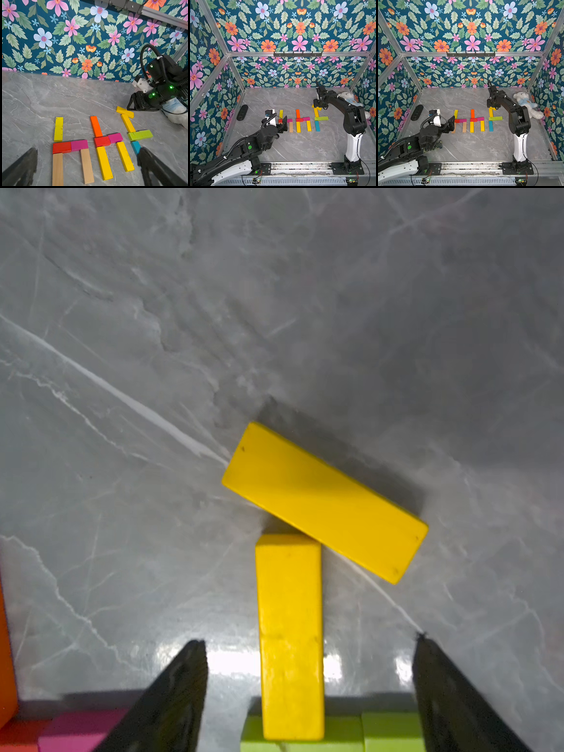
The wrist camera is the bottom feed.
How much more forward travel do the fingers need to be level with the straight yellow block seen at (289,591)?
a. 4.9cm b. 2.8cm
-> a. 4.9cm
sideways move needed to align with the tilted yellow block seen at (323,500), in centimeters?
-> 1.1cm to the right
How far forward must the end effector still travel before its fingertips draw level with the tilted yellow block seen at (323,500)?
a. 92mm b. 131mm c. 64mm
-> c. 64mm
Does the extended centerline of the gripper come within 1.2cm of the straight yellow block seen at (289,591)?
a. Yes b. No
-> b. No
